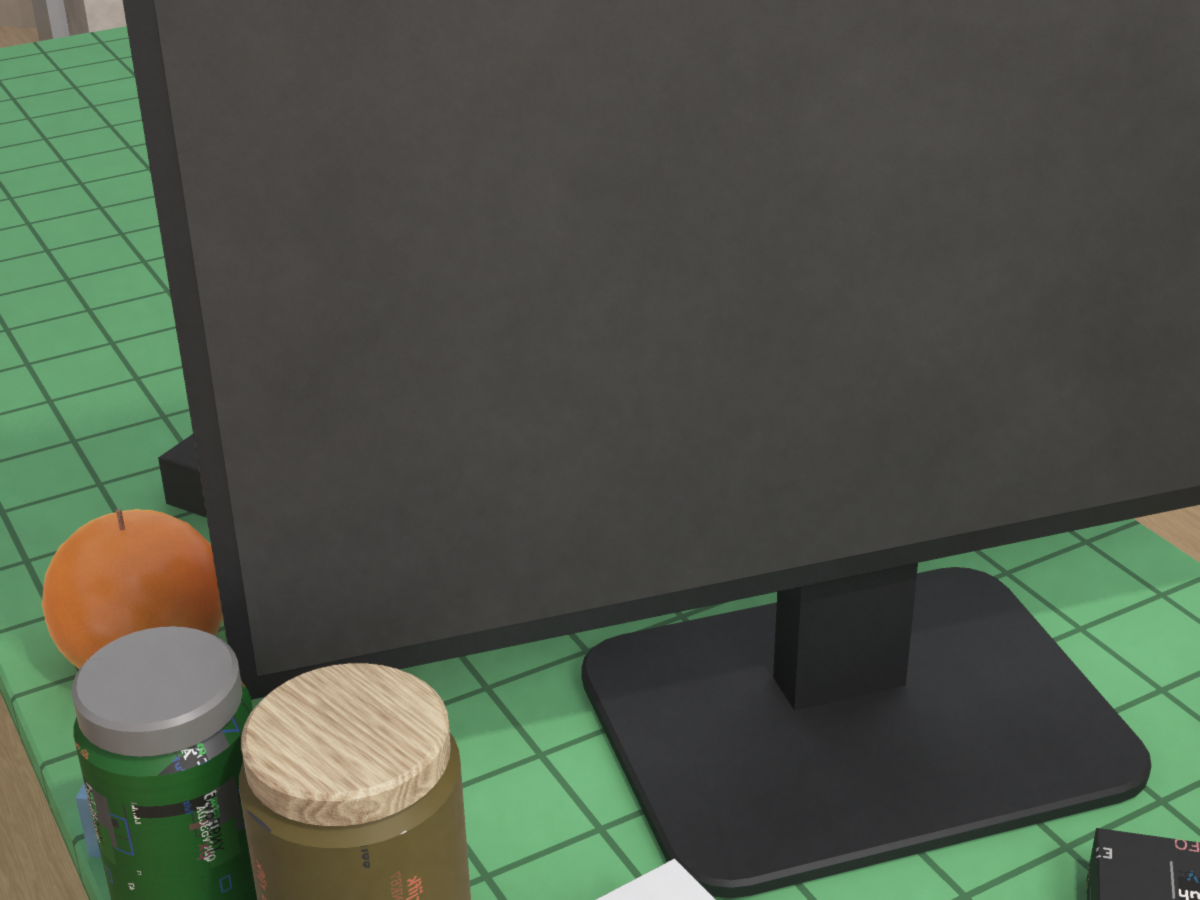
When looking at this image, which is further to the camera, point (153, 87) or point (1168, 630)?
point (1168, 630)

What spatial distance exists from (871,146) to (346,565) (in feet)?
0.817

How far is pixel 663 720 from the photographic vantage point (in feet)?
2.539

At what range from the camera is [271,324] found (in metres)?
0.594

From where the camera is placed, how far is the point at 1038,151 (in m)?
0.653

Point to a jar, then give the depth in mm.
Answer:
(166, 765), 603 mm

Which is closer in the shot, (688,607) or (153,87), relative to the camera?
(153,87)

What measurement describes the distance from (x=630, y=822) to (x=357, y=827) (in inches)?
7.45

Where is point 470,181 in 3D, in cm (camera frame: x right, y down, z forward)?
(-4.4, -9.1, 58.9)

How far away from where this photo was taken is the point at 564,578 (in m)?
0.688

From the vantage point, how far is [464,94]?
573mm

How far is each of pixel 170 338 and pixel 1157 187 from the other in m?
0.657

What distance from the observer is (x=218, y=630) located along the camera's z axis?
0.851m

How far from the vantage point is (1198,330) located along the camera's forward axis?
2.373ft

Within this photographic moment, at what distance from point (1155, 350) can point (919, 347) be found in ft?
0.368

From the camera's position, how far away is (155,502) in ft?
3.113

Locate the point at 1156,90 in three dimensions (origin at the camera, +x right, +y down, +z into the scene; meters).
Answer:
(0.211, -0.136, 0.656)

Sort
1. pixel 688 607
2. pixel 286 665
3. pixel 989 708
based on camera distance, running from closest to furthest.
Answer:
pixel 286 665
pixel 688 607
pixel 989 708
